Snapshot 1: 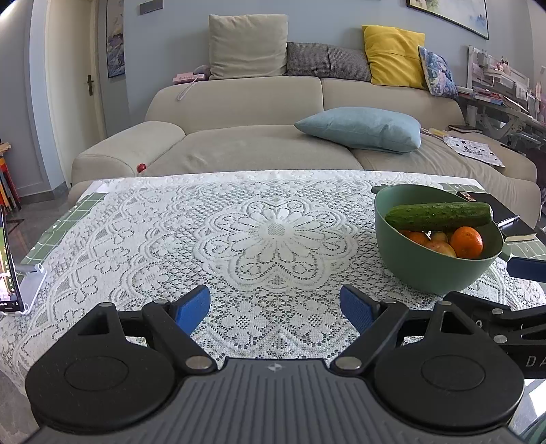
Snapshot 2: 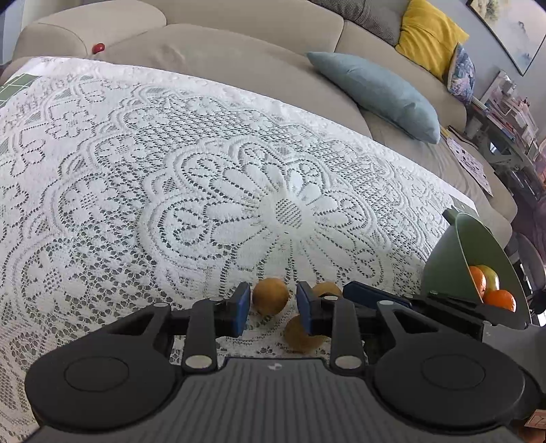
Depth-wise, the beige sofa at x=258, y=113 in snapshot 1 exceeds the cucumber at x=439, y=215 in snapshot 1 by 95.0 cm.
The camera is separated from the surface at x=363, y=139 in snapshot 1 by 79.4 cm.
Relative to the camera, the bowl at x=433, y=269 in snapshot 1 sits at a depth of 23.2 cm.
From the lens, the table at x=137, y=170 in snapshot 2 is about 20.3 cm away.
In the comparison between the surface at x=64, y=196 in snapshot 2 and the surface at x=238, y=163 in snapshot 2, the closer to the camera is the surface at x=64, y=196 in snapshot 2.
